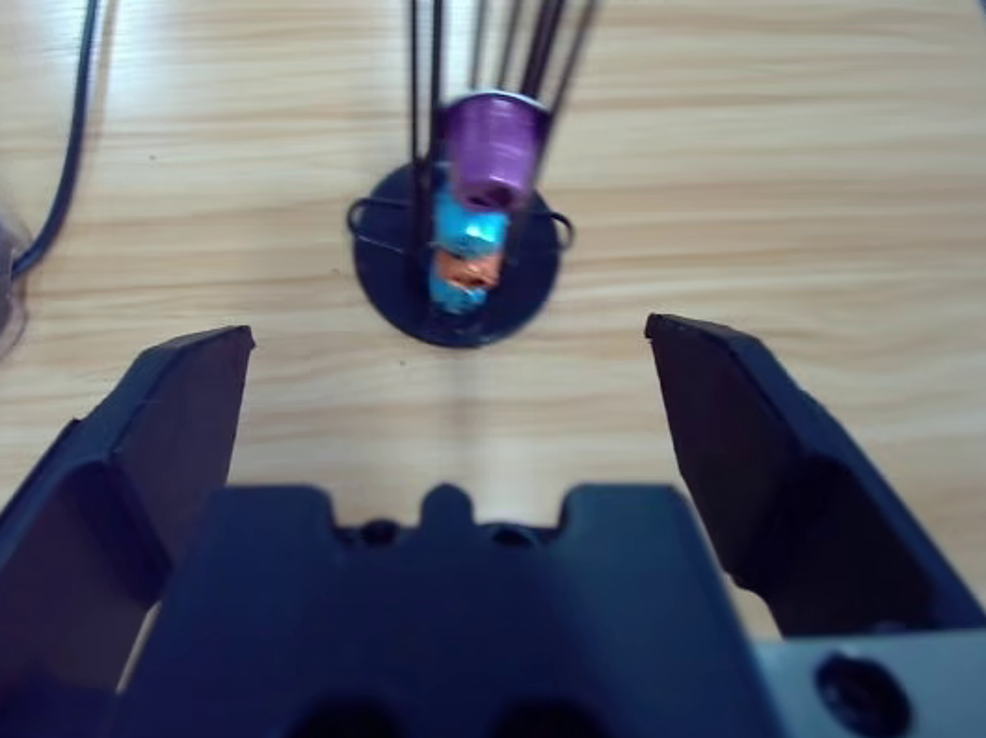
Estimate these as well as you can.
* **the purple capsule distance from lens:** 156 mm
* **gripper opening for the purple capsule:** 27 mm
